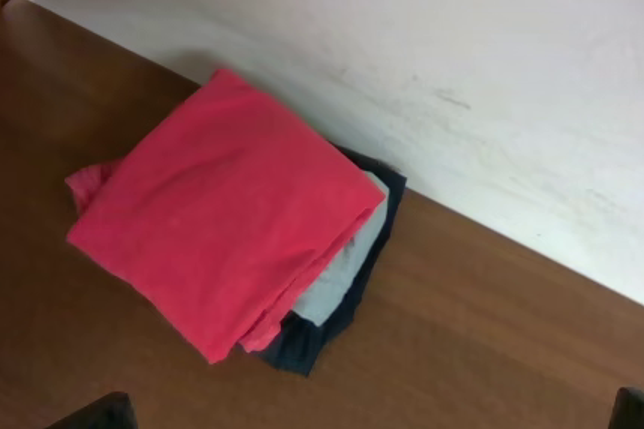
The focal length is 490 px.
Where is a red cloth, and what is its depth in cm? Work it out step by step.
Location: (221, 218)
Edge pixels: (141, 293), (293, 115)
Size in the image = sqrt((293 - 141)^2 + (293 - 115)^2) = 234 px
Physical size ≈ 21.7 cm
Distance from the camera = focal length * physical size / size in the image = 490 * 21.7 / 234 = 45.4 cm
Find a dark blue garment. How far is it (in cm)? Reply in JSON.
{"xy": [291, 353], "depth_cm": 48.8}
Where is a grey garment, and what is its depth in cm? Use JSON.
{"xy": [318, 302], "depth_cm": 46.9}
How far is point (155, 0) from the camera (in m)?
0.51
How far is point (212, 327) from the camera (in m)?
0.43
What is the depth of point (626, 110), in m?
0.41
